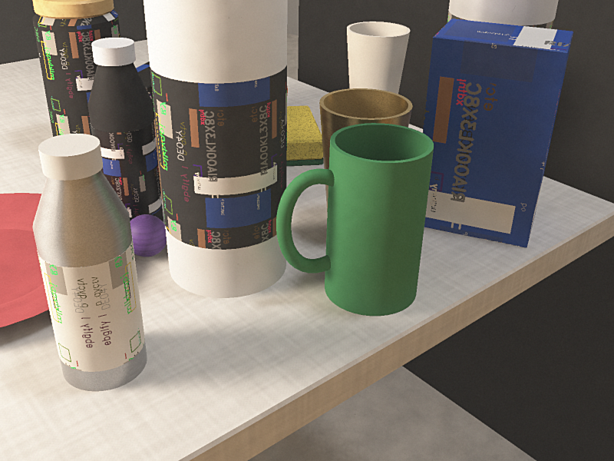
Operator: What's the depth of the point at x=3, y=383 in this frame?
Robot: 40.6 centimetres
Operator: If I drew a straight line from the bottle at x=88, y=266 to the point at x=163, y=21, how long would it be?
Robot: 14.9 centimetres
Operator: Give the depth of the ball at x=148, y=235 relative to the camera.
Robot: 51.0 centimetres
Operator: distance from camera to the bottle at x=88, y=266?
Robot: 36.0 centimetres
Operator: i need the depth for the box at x=491, y=125
Robot: 51.5 centimetres
Operator: Say the depth of the point at x=443, y=51.
Robot: 50.4 centimetres
Operator: Estimate how far from the lens the point at x=163, y=21 is.
Robot: 39.8 centimetres
